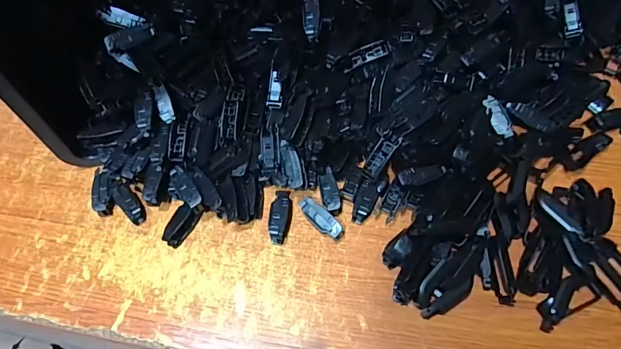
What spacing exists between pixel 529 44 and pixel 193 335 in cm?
43.6

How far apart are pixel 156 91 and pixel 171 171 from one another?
8.2 cm

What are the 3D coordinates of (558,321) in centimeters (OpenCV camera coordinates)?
(19.4, 11.5, 33.5)

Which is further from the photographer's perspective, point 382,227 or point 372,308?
point 382,227

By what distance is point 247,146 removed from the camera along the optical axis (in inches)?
15.01

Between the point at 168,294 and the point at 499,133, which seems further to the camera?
the point at 499,133

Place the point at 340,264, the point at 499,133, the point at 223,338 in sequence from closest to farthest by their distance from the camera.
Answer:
the point at 223,338
the point at 340,264
the point at 499,133

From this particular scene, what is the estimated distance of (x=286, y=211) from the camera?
0.373 m

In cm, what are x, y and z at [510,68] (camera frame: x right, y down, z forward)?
(21.0, -11.2, 43.3)

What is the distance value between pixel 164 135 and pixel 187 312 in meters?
0.163

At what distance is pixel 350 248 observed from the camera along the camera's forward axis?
0.374 metres

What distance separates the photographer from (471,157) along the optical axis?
39.4cm

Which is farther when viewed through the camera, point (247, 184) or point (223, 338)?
point (247, 184)

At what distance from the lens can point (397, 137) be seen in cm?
37.5

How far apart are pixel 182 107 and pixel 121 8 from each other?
115 millimetres

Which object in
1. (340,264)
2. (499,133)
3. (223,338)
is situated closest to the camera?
(223,338)

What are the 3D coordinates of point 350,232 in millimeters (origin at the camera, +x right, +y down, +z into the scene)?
(37, 54, 382)

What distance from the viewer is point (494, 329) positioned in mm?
342

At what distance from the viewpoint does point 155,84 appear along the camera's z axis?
380mm

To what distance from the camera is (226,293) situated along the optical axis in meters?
0.351

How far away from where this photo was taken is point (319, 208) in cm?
37.4

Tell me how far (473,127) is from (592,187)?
12.1 cm

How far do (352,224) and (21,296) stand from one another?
30.5 centimetres
